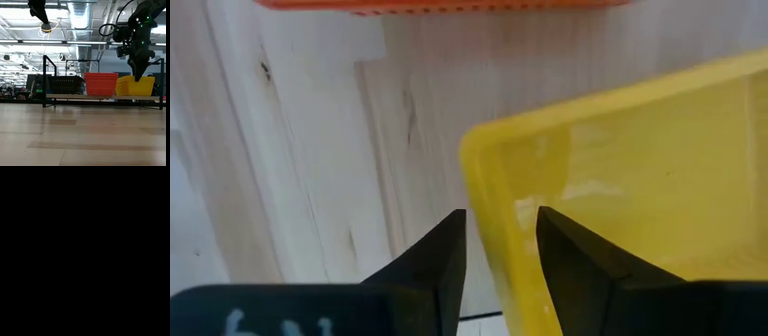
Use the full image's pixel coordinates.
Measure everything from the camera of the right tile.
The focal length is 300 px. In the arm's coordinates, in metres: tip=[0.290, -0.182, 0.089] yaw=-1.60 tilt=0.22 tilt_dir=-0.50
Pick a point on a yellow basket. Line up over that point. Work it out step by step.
Yellow basket: at (619, 177)
Spot straight below the gripper: (474, 172)
Offset right in the picture ≈ 0.077 m
Offset up in the picture ≈ 0.004 m
Picture right, in the arm's axes = (cos(yaw), sin(yaw)) = (cos(-1.60), sin(-1.60)) = (-0.029, -1.000)
Picture up, in the arm's axes = (-sin(yaw), cos(yaw)) = (1.000, -0.029)
Move = offset right × picture right + offset up × picture up = 0.077 × (-0.029, -1.000) + 0.004 × (1.000, -0.029) = (0.002, -0.077) m
New position = tip + move = (0.290, -0.182) + (0.002, -0.077) = (0.292, -0.259) m
Distance to move = √(0.002² + (-0.077)²) = 0.077 m
Already lined up (within 0.02 m)? 0.077 ≥ 0.02, so no
